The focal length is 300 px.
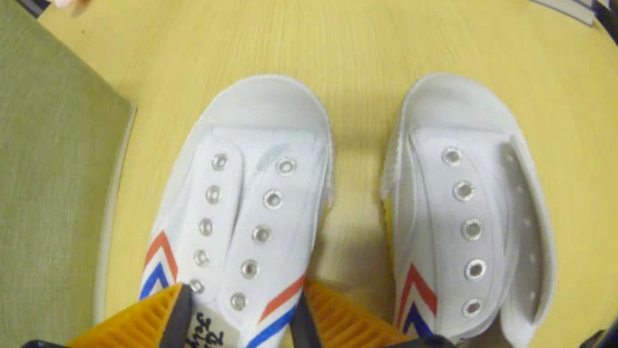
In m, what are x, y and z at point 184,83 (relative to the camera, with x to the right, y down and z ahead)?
(-0.095, -0.084, 0.210)

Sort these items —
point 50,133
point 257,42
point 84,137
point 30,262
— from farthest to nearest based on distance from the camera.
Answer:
point 257,42, point 84,137, point 50,133, point 30,262

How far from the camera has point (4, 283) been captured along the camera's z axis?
0.088 m

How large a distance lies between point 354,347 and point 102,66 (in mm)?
343

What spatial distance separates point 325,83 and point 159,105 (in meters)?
0.130

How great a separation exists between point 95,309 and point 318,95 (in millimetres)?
241

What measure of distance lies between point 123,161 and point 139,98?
0.065 m

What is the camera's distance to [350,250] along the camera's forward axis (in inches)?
6.19

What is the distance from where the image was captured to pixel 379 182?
166 millimetres

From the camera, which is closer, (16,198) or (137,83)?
(16,198)

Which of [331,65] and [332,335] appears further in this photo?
[331,65]

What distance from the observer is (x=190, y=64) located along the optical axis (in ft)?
0.709

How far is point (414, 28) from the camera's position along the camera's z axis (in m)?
0.194

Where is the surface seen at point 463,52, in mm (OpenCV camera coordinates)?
(121, -100, 183)

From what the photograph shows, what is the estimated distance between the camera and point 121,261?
0.172m

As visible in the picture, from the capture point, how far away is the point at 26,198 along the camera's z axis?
11.4 cm

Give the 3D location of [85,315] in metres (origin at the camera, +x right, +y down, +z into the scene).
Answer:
(-0.155, 0.123, 0.148)

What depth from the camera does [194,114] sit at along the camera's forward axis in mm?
199

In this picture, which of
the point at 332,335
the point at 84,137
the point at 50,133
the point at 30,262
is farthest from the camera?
the point at 84,137

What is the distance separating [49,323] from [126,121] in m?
0.189

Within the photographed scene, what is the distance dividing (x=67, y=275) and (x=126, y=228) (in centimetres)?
6.1

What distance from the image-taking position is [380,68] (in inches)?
7.39
